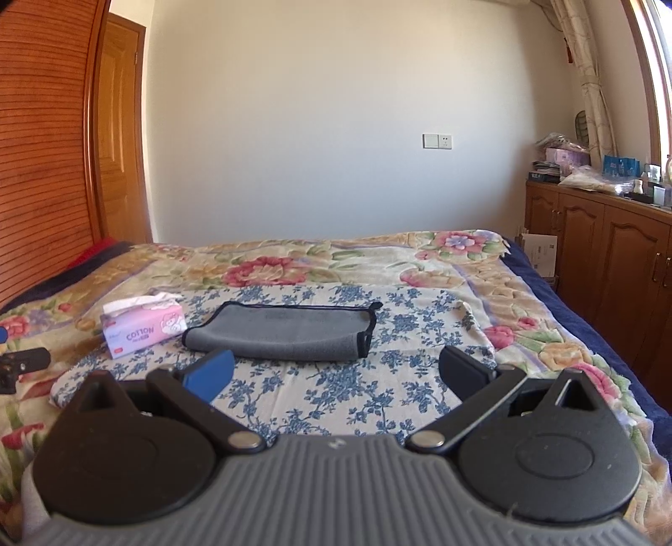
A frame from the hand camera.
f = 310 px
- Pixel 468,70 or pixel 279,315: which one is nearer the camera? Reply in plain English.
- Going with pixel 279,315.
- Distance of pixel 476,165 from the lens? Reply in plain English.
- 5.3 feet from the camera.
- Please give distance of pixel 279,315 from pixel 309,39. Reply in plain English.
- Around 5.6 feet, point to point.
